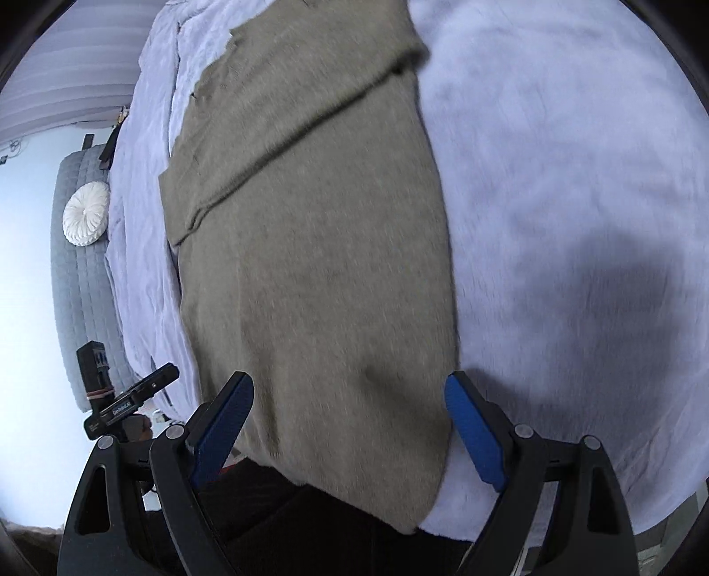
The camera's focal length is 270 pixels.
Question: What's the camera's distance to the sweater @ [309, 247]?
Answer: 18.7 centimeters.

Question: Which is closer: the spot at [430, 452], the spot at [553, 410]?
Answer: The spot at [553, 410].

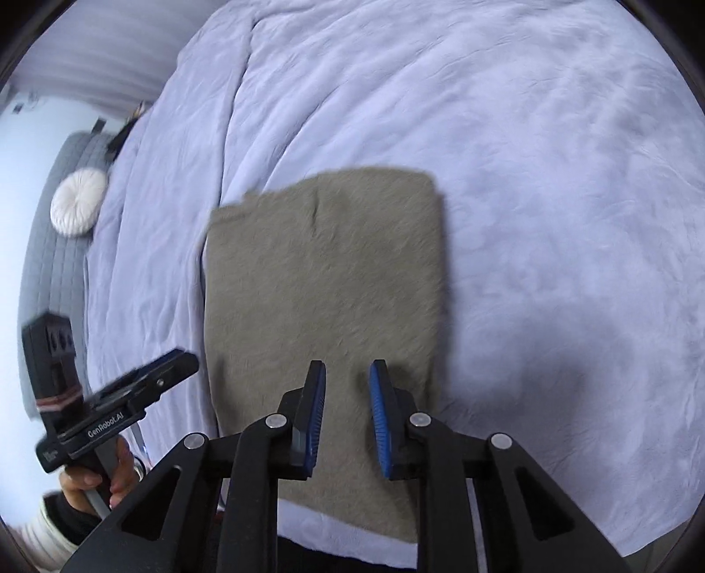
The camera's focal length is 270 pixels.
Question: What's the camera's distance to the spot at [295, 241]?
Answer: 18.5 centimeters.

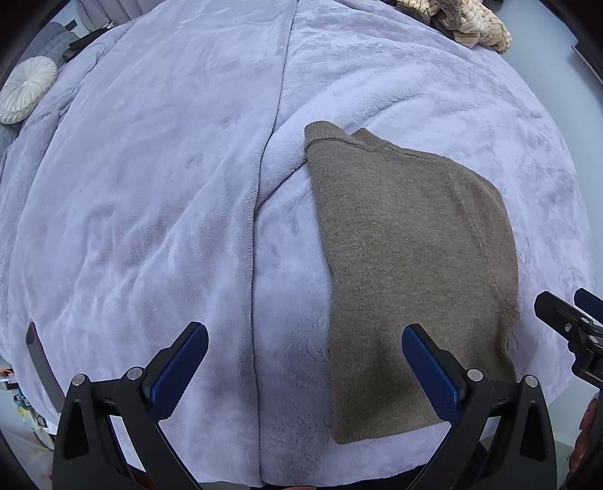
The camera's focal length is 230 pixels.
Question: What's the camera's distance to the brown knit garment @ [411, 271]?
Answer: 17.7 centimeters.

